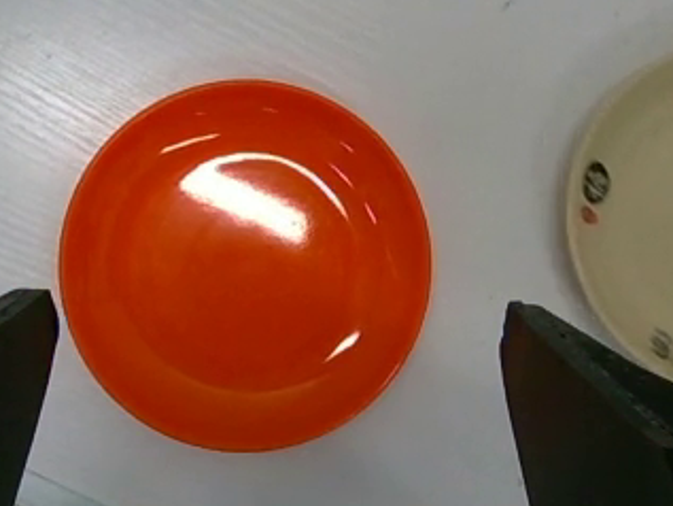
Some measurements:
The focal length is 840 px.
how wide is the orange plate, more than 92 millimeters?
Yes
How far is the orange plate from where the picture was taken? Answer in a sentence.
Its depth is about 349 millimeters.
